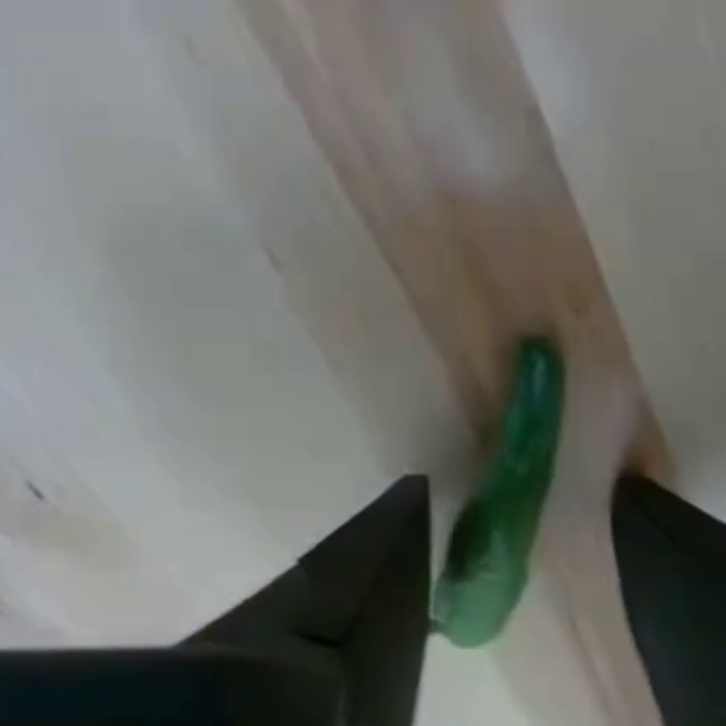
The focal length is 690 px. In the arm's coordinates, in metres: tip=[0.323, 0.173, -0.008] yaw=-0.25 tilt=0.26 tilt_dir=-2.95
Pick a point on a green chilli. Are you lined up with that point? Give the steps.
Green chilli: pixel (502, 513)
Where the gripper would land: (523, 512)
Error right in the image ≈ -0.001 m
Error up in the image ≈ 0.008 m
Image right, in the arm's axes = (cos(yaw), sin(yaw)) = (cos(-0.25), sin(-0.25)) = (0.969, -0.247)
Image up, in the arm's axes = (-sin(yaw), cos(yaw)) = (0.247, 0.969)
Move = error right × image right + error up × image up = -0.001 × (0.969, -0.247) + 0.008 × (0.247, 0.969) = (0.001, 0.008) m
Target = tip + move = (0.323, 0.173) + (0.001, 0.008) = (0.324, 0.181) m
Length of the move = √(0.001² + 0.008²) = 0.008 m
Lined up (within 0.02 m)? 0.008 < 0.02, so yes
